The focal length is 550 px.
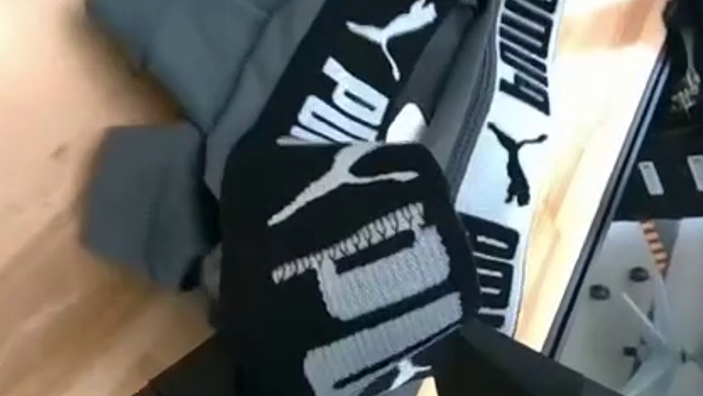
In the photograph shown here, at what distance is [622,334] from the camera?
7.369ft

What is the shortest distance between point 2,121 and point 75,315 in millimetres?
56

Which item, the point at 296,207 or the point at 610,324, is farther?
the point at 610,324

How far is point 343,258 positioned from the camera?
0.09 metres

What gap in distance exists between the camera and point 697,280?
2.54 meters

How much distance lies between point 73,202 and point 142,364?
0.172 feet

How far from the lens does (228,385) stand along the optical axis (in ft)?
0.26

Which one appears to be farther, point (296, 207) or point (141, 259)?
point (141, 259)

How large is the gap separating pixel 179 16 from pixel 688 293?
278.0 cm

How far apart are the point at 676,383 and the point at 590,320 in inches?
15.92

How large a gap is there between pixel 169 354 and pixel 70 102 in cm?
8.0

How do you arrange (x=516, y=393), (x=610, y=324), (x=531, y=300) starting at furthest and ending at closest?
(x=610, y=324)
(x=531, y=300)
(x=516, y=393)

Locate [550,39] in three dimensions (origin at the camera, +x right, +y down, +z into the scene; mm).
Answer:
(84, -67, 252)

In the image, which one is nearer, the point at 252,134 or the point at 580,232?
the point at 252,134

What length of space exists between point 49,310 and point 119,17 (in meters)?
0.08

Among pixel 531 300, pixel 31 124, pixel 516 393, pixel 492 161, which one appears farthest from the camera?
pixel 531 300

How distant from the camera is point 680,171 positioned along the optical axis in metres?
0.60

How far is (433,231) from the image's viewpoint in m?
0.09

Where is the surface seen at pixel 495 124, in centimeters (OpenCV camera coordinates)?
(5.5, -2.8, 22.1)

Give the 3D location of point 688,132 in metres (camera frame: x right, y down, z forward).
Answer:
(0.326, -0.062, 0.577)

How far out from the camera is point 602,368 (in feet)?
6.92

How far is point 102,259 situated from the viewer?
0.15 metres

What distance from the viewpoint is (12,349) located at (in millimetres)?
132
